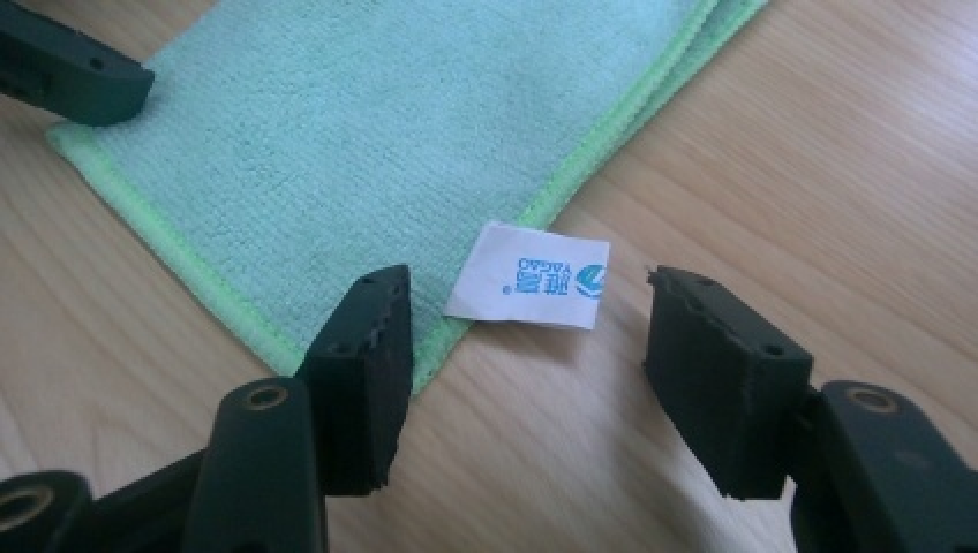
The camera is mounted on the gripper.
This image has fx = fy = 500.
Input: Given the small white label @ (531, 279) and the cloth @ (354, 127), return the one closer to the camera.
Output: the small white label
